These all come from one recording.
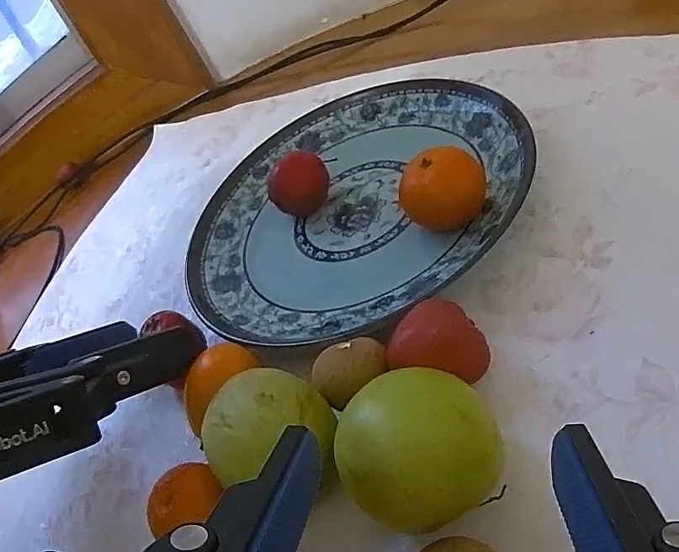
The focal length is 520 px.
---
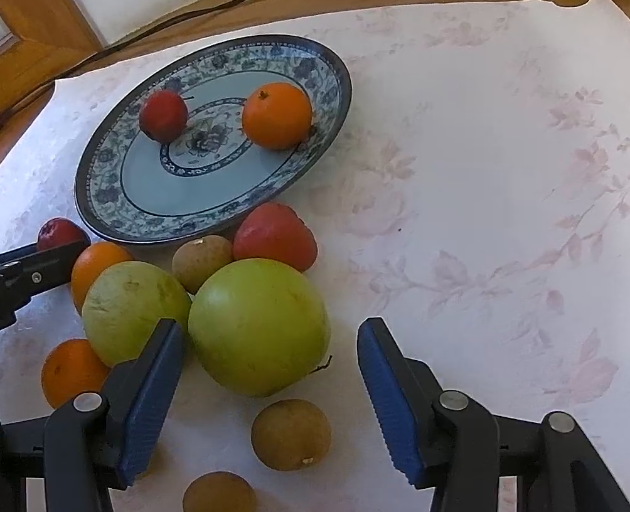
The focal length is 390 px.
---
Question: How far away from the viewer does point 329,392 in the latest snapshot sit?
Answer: Roughly 5.2 in

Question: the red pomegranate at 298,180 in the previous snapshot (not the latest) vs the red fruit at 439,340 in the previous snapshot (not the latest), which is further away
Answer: The red pomegranate

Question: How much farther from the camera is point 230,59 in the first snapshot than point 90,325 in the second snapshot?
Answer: 15.0 in

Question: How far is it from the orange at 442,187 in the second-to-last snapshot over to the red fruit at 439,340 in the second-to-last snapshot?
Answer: Roughly 2.6 in

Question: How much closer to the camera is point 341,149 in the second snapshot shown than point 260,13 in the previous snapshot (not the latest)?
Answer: 11.1 in

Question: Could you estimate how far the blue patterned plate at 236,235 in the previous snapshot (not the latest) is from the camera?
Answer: Roughly 10.8 in

